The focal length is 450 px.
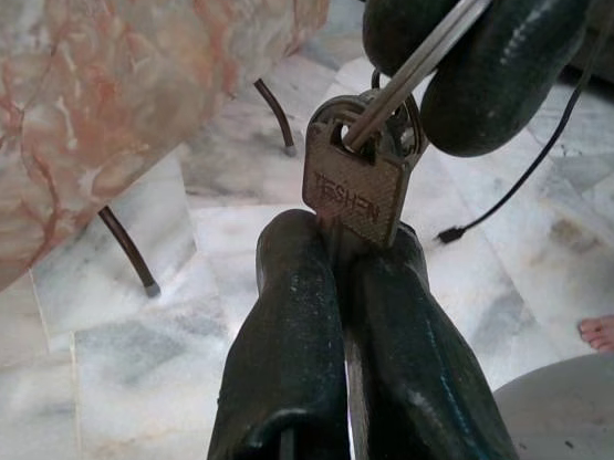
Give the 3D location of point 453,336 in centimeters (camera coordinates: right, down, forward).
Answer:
(2.1, 1.5, 6.4)

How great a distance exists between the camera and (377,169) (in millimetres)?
72

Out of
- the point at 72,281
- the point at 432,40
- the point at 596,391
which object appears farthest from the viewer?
the point at 72,281

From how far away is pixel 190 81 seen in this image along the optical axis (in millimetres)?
699

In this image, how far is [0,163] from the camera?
0.489m

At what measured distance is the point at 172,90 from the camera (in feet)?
2.203

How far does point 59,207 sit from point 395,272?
2.043 feet

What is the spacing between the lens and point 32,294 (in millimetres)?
825

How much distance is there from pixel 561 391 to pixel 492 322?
668 mm

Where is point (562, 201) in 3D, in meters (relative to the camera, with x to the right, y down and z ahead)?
(0.654, -0.071, 1.141)

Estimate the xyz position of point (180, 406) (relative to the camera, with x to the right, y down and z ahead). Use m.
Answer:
(-0.210, 0.296, 0.746)

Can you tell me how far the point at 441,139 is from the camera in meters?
0.066

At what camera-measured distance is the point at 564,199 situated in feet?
3.761

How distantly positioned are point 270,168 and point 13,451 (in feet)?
2.289

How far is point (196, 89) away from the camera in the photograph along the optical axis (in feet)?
2.354

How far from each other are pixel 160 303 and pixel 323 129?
821 mm

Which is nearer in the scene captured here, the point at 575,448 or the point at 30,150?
the point at 575,448

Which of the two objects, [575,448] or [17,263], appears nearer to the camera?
[575,448]

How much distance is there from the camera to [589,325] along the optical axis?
3.153 ft

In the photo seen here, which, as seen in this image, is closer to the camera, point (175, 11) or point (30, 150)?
point (30, 150)

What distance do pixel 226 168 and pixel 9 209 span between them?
53.2cm

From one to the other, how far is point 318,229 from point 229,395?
36 millimetres

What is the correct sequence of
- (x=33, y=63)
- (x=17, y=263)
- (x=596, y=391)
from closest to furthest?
(x=596, y=391), (x=33, y=63), (x=17, y=263)
